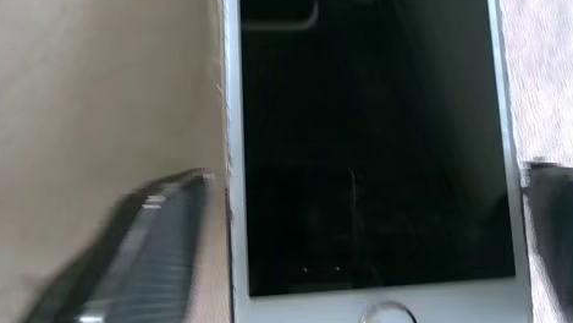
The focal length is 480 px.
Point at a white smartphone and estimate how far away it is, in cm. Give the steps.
Position in the image: (380, 257)
Edge pixels: (226, 121), (508, 108)
Span in pixels = √((508 - 226)² + (121 - 108)²) = 282 px
Real span ≈ 5.5 cm
Distance = focal length × real span / span in pixels = 480 × 5.5 / 282 = 9.4 cm
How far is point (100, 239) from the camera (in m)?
0.068
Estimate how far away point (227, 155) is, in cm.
8.7
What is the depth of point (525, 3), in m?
0.113
